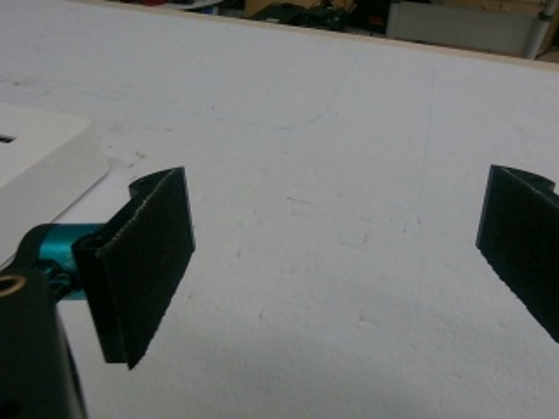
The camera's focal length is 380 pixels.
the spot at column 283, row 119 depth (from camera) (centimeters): 26
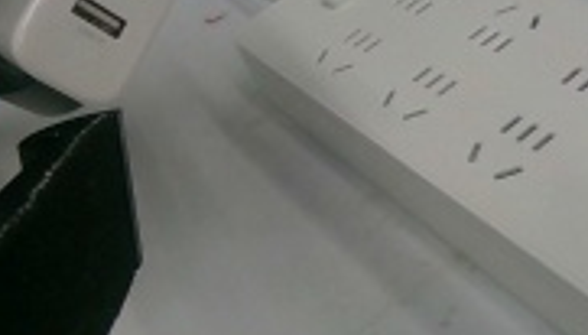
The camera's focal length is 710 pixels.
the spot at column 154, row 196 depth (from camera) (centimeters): 29
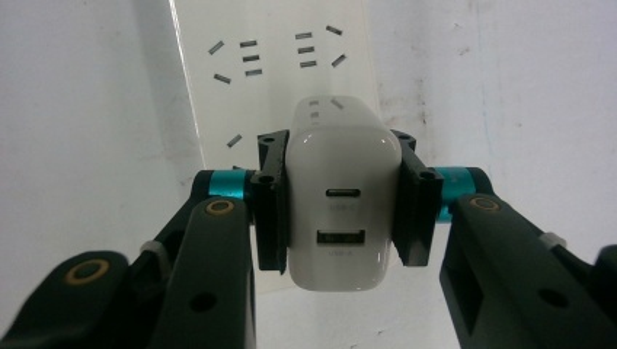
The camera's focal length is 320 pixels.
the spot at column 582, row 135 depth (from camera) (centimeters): 20
